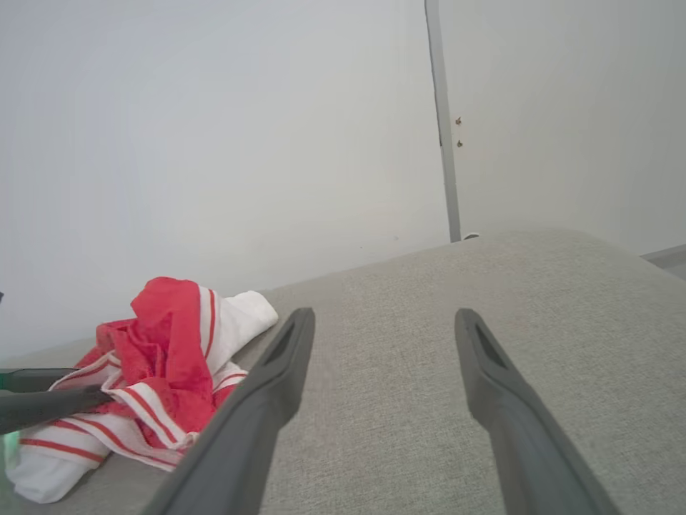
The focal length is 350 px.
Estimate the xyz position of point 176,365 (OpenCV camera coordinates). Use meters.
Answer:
(-0.120, 0.078, 0.265)

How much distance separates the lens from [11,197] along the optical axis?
540mm

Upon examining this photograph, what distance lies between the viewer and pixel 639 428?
187 millimetres

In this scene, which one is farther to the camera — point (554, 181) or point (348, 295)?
point (554, 181)

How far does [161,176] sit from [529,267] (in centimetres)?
52.3

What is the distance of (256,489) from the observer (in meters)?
0.074

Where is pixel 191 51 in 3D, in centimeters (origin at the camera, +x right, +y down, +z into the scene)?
(-20.1, -27.3, 48.1)

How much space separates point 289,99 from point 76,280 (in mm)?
452

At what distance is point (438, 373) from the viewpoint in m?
0.257

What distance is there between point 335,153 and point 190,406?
41.8cm

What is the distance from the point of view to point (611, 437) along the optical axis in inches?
7.35

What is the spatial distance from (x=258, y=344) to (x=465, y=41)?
530 mm

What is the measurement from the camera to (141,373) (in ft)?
0.892

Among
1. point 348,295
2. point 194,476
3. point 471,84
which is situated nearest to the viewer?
point 194,476

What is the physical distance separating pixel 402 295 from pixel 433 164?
309 millimetres

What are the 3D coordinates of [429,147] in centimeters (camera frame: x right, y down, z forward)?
(14.1, -18.1, 57.0)

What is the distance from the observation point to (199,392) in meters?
0.264

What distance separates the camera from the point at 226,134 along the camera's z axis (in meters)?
0.532

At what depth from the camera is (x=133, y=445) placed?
249mm

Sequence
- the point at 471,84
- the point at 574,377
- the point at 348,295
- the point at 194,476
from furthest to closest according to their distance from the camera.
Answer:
the point at 471,84
the point at 348,295
the point at 574,377
the point at 194,476

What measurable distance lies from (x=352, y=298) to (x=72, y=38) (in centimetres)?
47.8

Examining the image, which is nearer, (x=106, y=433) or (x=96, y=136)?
(x=106, y=433)

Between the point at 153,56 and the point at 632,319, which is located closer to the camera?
the point at 632,319
